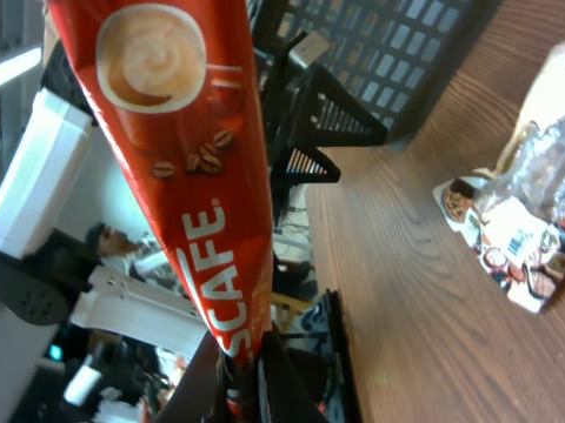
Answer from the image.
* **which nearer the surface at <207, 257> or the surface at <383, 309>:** the surface at <207, 257>
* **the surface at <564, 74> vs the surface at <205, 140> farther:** the surface at <564, 74>
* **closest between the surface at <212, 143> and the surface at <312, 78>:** the surface at <212, 143>
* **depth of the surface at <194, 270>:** 7.0 centimetres
